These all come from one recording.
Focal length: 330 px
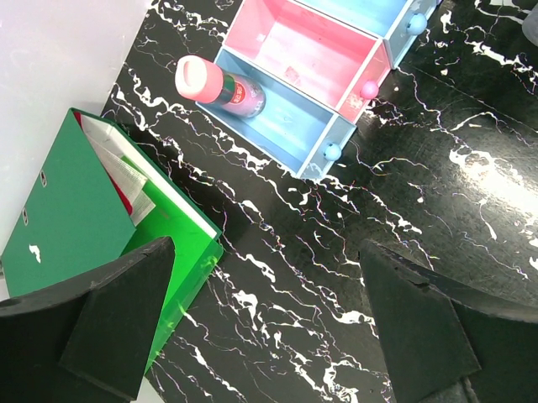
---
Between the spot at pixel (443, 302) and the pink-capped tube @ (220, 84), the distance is 319 millimeters.
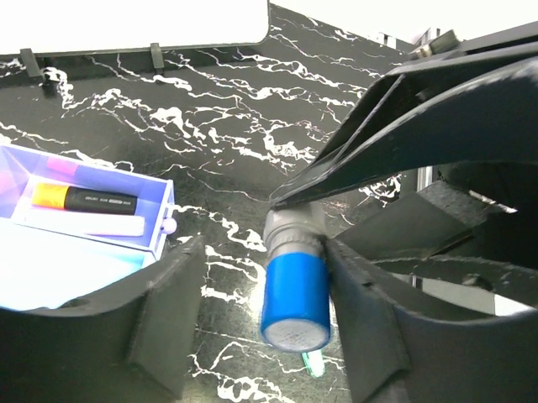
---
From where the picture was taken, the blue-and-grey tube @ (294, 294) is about 121 millimeters away.
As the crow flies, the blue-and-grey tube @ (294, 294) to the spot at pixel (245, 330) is 287 millimeters.
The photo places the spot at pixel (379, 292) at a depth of 86 millimeters.
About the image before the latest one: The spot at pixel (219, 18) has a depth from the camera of 464 millimeters.
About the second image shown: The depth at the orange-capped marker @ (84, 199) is 362 millimeters.
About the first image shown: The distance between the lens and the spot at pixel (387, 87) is 367 millimeters.
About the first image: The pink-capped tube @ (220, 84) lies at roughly 344 millimeters from the camera.
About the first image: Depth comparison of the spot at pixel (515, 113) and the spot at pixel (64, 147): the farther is the spot at pixel (64, 147).
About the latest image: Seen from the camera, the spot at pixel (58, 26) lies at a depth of 389 millimeters.
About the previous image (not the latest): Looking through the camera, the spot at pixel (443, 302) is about 80 millimeters away.
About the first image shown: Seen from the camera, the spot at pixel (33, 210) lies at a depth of 519 millimeters.
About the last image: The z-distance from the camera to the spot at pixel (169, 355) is 94 millimeters.
